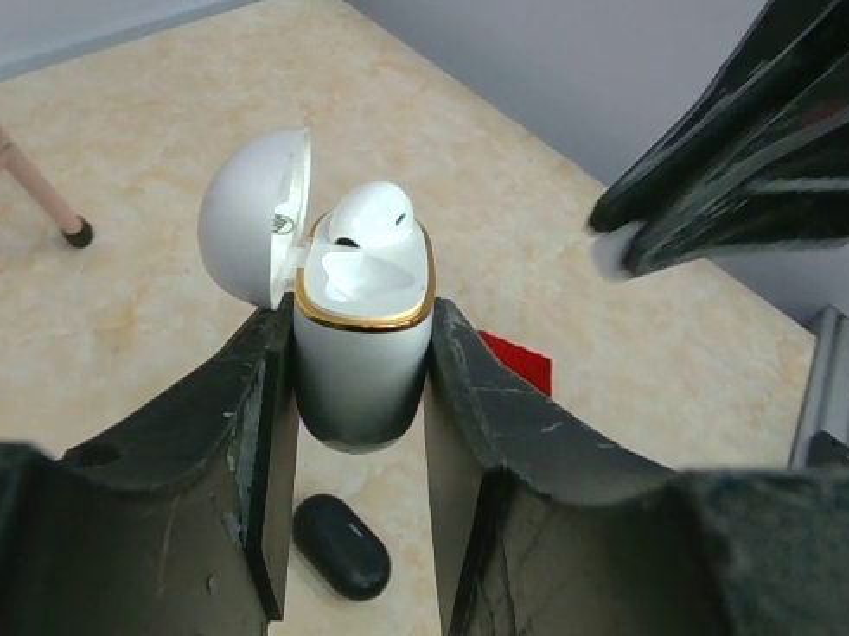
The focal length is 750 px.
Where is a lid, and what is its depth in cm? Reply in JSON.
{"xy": [251, 213], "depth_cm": 11.9}
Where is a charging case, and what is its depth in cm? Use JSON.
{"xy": [363, 289], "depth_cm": 11.6}
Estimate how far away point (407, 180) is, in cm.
73.0
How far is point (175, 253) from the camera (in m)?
0.567
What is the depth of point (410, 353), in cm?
11.6
